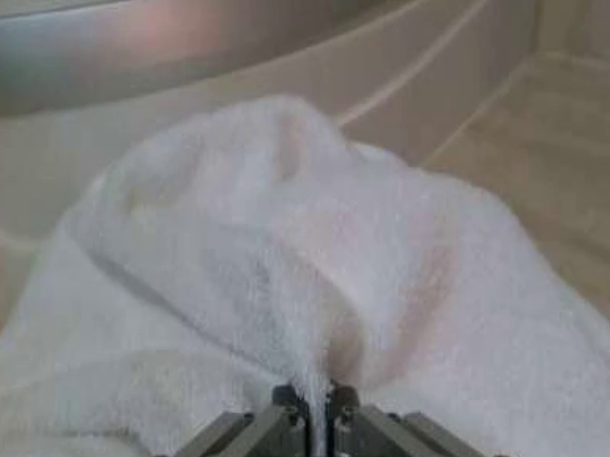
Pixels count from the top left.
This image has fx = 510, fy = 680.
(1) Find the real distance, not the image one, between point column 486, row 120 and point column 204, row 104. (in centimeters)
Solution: 40 cm.
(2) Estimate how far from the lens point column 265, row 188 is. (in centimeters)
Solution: 28 cm.
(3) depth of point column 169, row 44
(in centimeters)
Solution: 42 cm.
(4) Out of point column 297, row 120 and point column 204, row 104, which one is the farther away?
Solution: Point column 204, row 104.
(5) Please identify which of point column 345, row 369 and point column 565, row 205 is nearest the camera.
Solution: Point column 345, row 369.
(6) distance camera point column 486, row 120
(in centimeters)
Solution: 68 cm.
